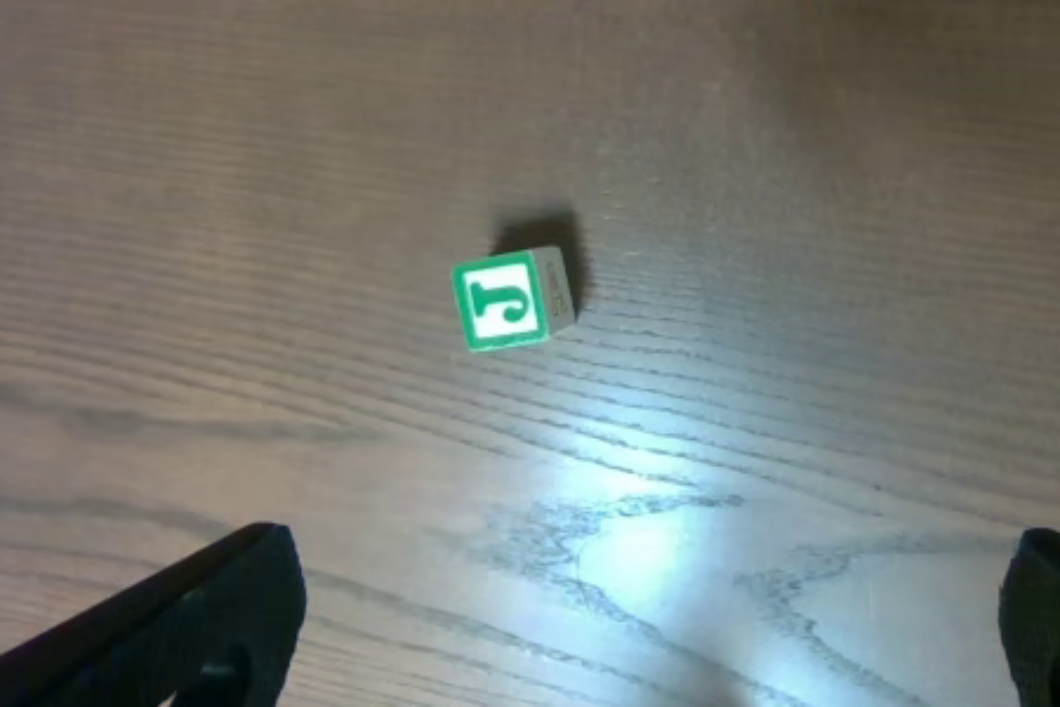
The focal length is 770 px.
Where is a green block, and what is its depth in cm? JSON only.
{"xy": [509, 286], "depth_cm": 24.6}
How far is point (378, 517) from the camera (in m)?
0.30
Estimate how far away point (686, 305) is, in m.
0.27
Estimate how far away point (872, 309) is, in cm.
25.7
